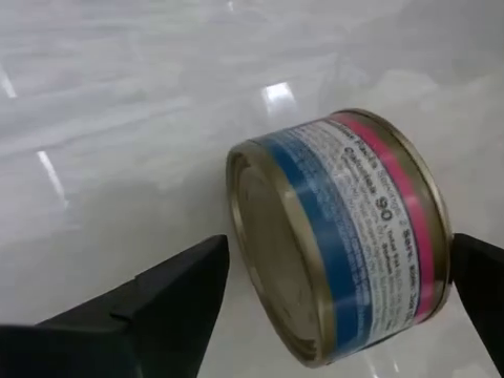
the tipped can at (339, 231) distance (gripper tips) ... 2.3 cm.
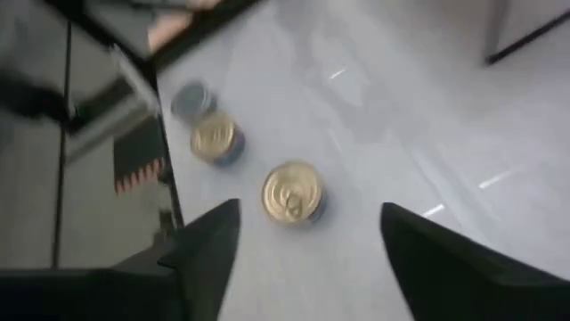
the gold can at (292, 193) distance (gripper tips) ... 28.4 cm.
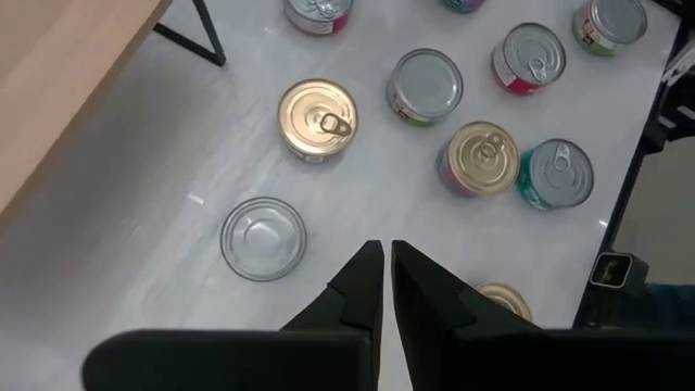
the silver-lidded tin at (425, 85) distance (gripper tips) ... 34.8 cm.
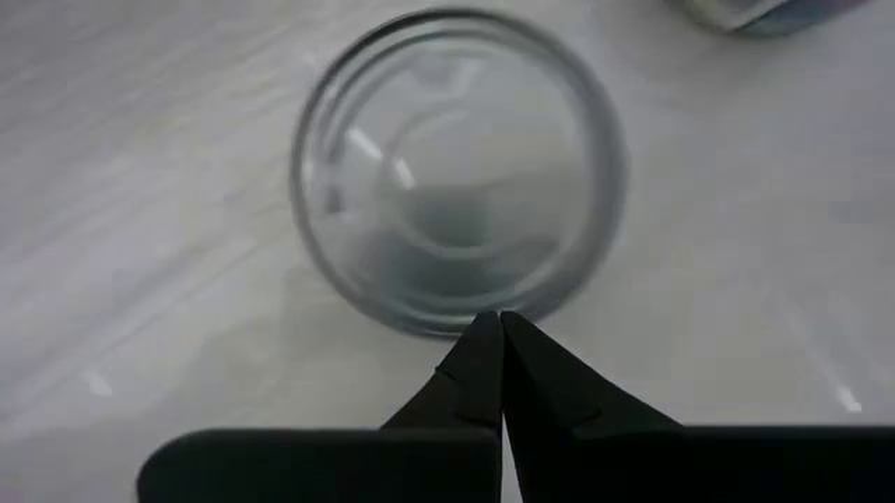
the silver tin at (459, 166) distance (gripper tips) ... 6.1 cm.
